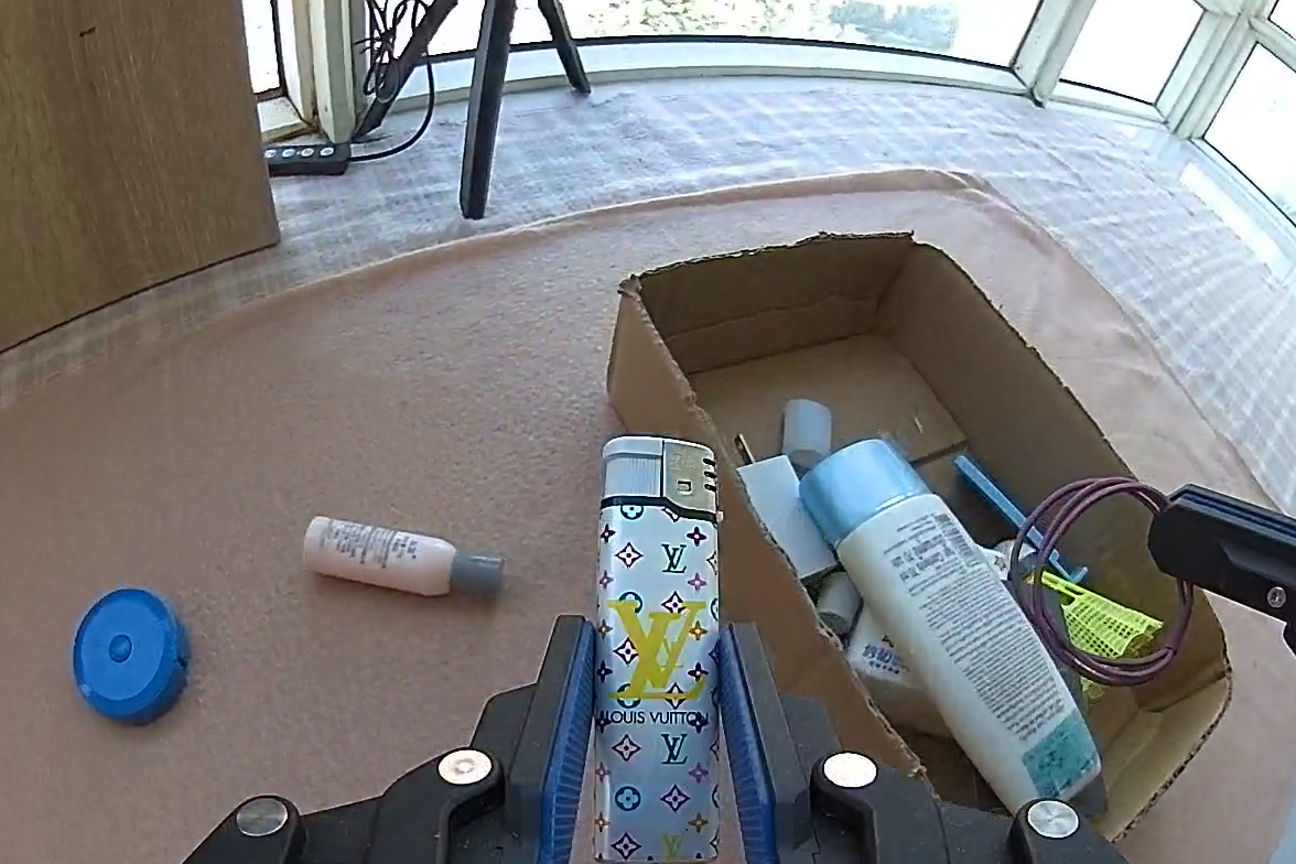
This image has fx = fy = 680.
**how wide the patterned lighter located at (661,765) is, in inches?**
0.8 inches

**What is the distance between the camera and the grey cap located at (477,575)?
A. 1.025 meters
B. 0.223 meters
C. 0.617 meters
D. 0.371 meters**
B. 0.223 meters

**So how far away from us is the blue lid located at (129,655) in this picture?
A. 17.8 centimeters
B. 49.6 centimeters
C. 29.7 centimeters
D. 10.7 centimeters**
A. 17.8 centimeters

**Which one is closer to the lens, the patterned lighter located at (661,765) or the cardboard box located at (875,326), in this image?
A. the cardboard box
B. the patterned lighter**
B. the patterned lighter

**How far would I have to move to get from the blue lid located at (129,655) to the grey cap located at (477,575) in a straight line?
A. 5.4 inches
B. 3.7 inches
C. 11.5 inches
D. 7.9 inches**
A. 5.4 inches

